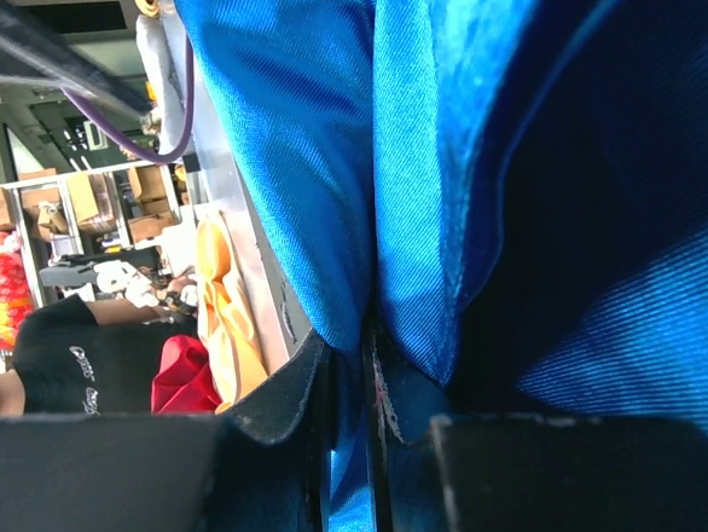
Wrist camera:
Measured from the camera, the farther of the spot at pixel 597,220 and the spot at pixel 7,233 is the spot at pixel 7,233.
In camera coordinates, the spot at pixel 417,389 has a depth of 9.0 centimeters.
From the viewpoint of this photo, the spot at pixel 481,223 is 7.8 centimeters away.
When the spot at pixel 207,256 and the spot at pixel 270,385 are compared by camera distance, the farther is the spot at pixel 207,256.
